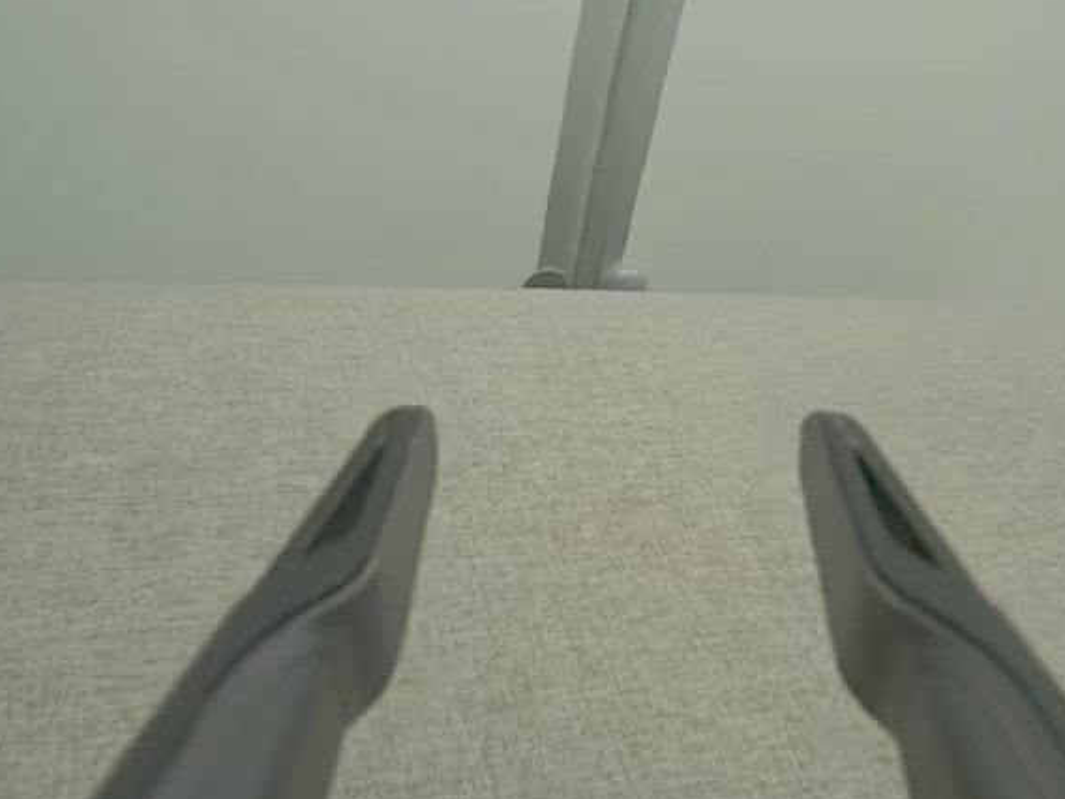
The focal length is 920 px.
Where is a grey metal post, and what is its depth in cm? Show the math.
Position in the image: (642, 34)
Opposite edges: (580, 6), (680, 24)
Apparent size = sqrt((680 - 580)^2 + (24 - 6)^2) = 102 px
Physical size ≈ 7.4 cm
Depth = focal length * physical size / apparent size = 920 * 7.4 / 102 = 66.7 cm
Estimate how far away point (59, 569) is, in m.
0.204
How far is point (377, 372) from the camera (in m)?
0.299
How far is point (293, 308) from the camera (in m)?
0.339
